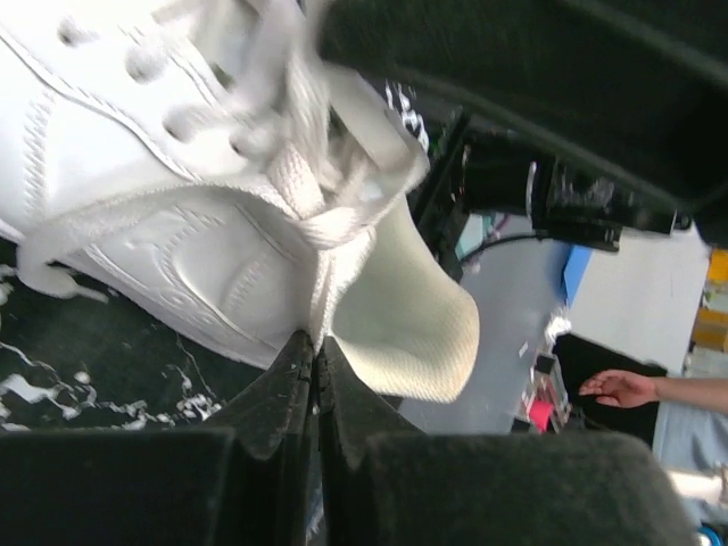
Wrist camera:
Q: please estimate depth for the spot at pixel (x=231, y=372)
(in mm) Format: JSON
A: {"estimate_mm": 245}
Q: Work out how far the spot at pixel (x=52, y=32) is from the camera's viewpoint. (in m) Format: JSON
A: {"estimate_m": 0.089}
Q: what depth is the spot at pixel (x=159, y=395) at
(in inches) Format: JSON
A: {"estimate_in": 8.3}
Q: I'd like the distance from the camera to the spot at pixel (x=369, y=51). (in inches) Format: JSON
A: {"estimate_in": 3.3}
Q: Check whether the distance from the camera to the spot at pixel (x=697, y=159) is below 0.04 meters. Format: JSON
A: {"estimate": false}
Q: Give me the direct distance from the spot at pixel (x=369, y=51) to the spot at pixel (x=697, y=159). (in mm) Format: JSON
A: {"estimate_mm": 67}
